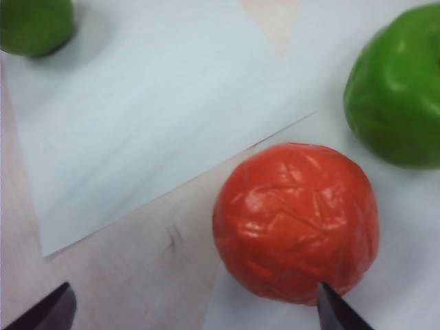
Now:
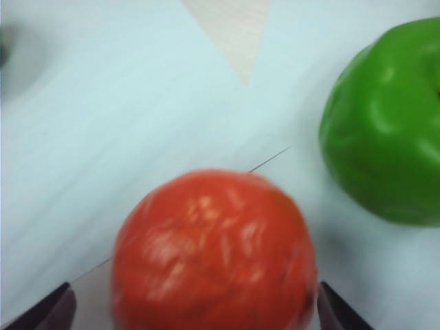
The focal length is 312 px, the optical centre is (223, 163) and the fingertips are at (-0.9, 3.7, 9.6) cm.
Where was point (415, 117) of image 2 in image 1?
[421, 78]
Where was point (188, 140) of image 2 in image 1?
[233, 103]
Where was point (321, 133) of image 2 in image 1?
[345, 96]
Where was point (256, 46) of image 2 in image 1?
[291, 26]
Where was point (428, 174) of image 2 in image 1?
[430, 123]
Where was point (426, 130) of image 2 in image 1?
[430, 88]
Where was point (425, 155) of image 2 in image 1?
[428, 108]
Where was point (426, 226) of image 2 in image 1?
[428, 168]
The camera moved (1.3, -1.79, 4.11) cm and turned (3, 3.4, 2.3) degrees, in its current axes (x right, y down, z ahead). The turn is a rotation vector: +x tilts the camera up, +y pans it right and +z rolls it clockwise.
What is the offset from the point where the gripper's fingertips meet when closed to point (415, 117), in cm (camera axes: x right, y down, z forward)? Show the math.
Match in image 1: (421, 78)
Lens distortion: small
Without the rotation = (421, 78) rotated by (-3, -3.4, -2.3) degrees = (391, 91)
Disparity in y = 91 - 117 = -26 px
Pixels from centre = 91 - 163 = -72 px
Depth = (focal length · move down - pixels from centre · move ahead) / disparity = (312 · (-1.79) - (-72) · 4.11) / (-26) = (-558.48 - (-295.92)) / (-26) = -262.56 / (-26) = 10.1 cm
Right of the camera = (x - centre x) · depth / focal length = (415 - 223) · 10.1 / 312 = 6.2 cm
Down from the camera = (y - centre y) · depth / focal length = (117 - 163) · 10.1 / 312 = -1.5 cm
Offset = (right, down, depth) - fingertips = (6.2, -1.5, 10.1) - (-0.9, 3.7, 9.6) = (7.1, -5.2, 0.5) cm
Between the fingers? no
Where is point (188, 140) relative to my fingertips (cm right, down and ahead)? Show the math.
Match in image 1: (233, 103)
Lens distortion: small
Without the rotation = (233, 103) rotated by (-3, -3.4, -2.3) degrees = (212, 120)
Disparity in x = 212 - 188 = 24 px
Pixels from centre = 212 - 223 = -11 px
Depth = (focal length · move right - pixels from centre · move ahead) / disparity = (312 · 1.3 - (-11) · 4.11) / 24 = (405.6 - (-45.21)) / 24 = 450.81 / 24 = 18.8 cm
Right of the camera = (x - centre x) · depth / focal length = (188 - 223) · 18.8 / 312 = -2.1 cm
Down from the camera = (y - centre y) · depth / focal length = (140 - 163) · 18.8 / 312 = -1.4 cm
Offset = (right, down, depth) - fingertips = (-2.1, -1.4, 18.8) - (-0.9, 3.7, 9.6) = (-1.2, -5.1, 9.2) cm
Between the fingers? no
